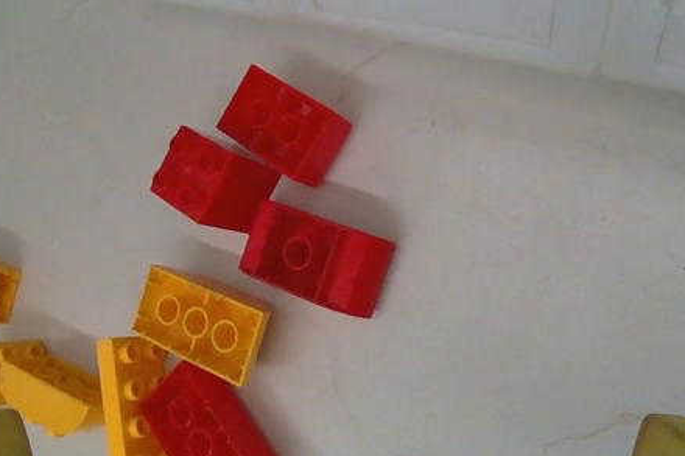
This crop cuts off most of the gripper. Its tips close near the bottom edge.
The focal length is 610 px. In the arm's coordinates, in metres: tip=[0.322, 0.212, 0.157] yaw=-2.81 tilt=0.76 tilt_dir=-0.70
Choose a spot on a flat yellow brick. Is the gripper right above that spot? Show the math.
Flat yellow brick: pixel (201, 326)
Going straight down, the gripper lands at: (502, 375)
Error right in the image ≈ -0.120 m
Error up in the image ≈ 0.018 m
Image right, in the arm's axes = (cos(yaw), sin(yaw)) = (cos(-2.81), sin(-2.81)) = (-0.946, -0.326)
Image up, in the arm's axes = (-sin(yaw), cos(yaw)) = (0.326, -0.946)
Move = error right * image right + error up * image up = -0.120 * (-0.946, -0.326) + 0.018 * (0.326, -0.946) = (0.119, 0.022) m
Goal = tip + move = (0.322, 0.212) + (0.119, 0.022) = (0.441, 0.234) m
Distance to move = sqrt(0.119^2 + 0.022^2) = 0.121 m
Lined up (within 0.02 m)? 0.121 >= 0.02, so no
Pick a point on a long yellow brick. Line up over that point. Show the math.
Long yellow brick: pixel (126, 411)
Going straight down, the gripper lands at: (502, 375)
Error right in the image ≈ -0.154 m
Error up in the image ≈ -0.019 m
Image right, in the arm's axes = (cos(yaw), sin(yaw)) = (cos(-2.81), sin(-2.81)) = (-0.946, -0.326)
Image up, in the arm's axes = (-sin(yaw), cos(yaw)) = (0.326, -0.946)
Move = error right * image right + error up * image up = -0.154 * (-0.946, -0.326) + (-0.019) * (0.326, -0.946) = (0.139, 0.068) m
Goal = tip + move = (0.322, 0.212) + (0.139, 0.068) = (0.461, 0.280) m
Distance to move = sqrt(0.139^2 + 0.068^2) = 0.155 m
Lined up before the move (within 0.02 m)? 0.155 >= 0.02, so no
